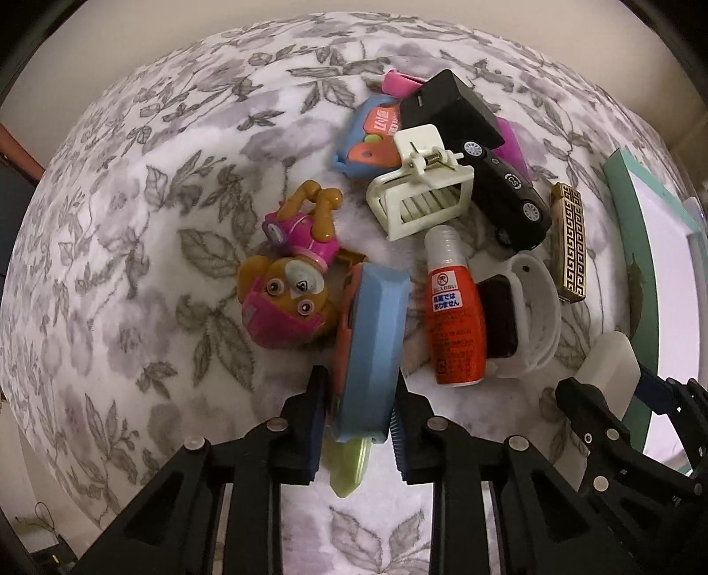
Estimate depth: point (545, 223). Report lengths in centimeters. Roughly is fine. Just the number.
11
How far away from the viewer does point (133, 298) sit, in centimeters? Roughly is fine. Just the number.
14
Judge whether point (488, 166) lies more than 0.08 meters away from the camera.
Yes
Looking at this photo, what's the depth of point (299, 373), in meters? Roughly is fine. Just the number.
0.13
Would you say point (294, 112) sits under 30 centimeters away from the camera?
Yes
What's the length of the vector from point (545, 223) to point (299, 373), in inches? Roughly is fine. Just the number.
6
